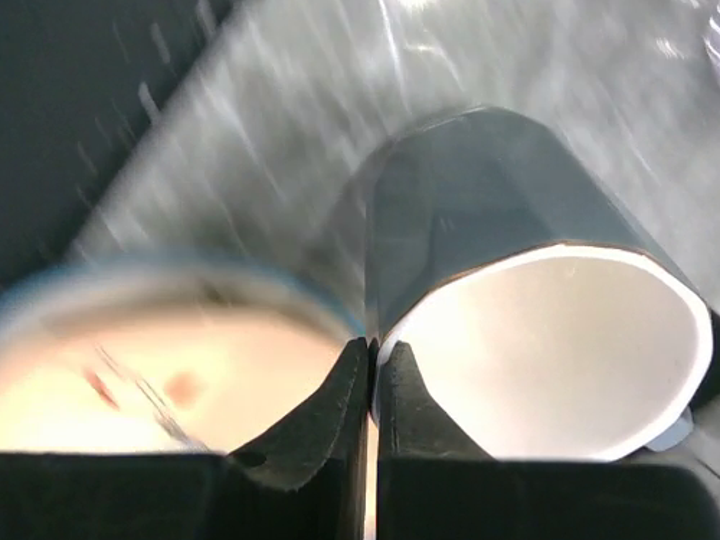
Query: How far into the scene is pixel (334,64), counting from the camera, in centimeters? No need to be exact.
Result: Around 22 cm.
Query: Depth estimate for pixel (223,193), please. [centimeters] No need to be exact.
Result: Around 24 cm.
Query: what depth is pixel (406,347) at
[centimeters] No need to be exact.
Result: Around 13 cm.
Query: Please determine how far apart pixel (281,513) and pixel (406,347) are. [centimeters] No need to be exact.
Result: Around 9 cm.
